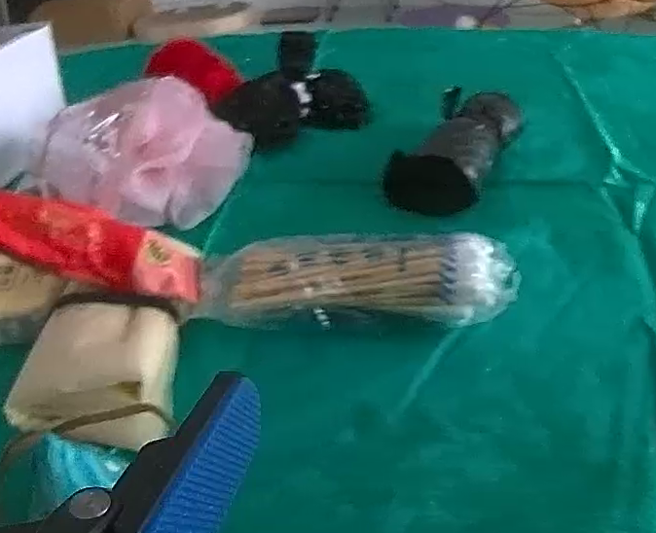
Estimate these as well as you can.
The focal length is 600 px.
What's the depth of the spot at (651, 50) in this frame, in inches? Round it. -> Its depth is about 20 in.
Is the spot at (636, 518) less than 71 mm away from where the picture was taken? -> No.
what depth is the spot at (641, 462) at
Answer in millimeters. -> Looks like 175 mm.
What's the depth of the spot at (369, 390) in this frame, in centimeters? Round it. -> Estimated at 22 cm.
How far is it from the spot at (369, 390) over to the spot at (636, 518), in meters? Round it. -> I'd say 0.11 m.
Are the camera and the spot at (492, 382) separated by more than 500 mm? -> No.
